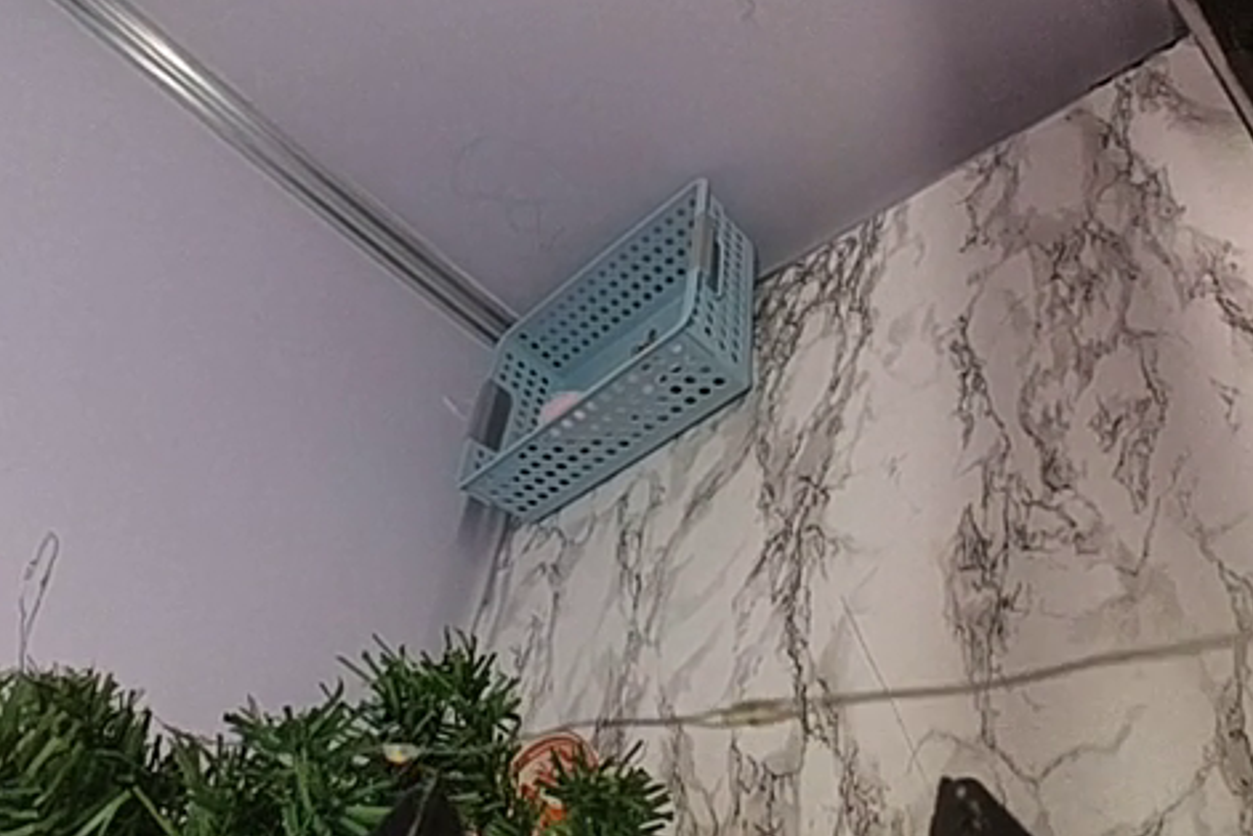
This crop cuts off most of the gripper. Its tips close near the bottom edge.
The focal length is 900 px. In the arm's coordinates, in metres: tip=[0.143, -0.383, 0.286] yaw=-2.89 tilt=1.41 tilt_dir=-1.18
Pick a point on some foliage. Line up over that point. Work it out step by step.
Foliage: at (14, 832)
Spot straight below the gripper: below the image
Gap right in the image ~ -0.169 m
Gap up in the image ~ 0.013 m
Image right, in the arm's axes = (cos(yaw), sin(yaw)) = (cos(-2.89), sin(-2.89)) = (-0.969, -0.249)
Image up, in the arm's axes = (-sin(yaw), cos(yaw)) = (0.249, -0.969)
Move = gap right * image right + gap up * image up = -0.169 * (-0.969, -0.249) + 0.013 * (0.249, -0.969) = (0.167, 0.029) m
New position = tip + move = (0.143, -0.383) + (0.167, 0.029) = (0.310, -0.354) m
Distance to move = sqrt(0.167**2 + 0.029**2) = 0.169 m
Lined up already (within 0.02 m)? 0.169 >= 0.02, so no
